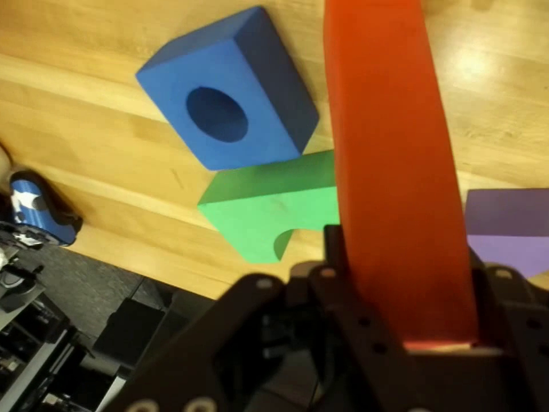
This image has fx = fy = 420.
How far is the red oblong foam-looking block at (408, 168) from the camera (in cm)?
14.0
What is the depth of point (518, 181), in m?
0.254
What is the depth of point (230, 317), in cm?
10.1
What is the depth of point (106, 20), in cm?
25.7
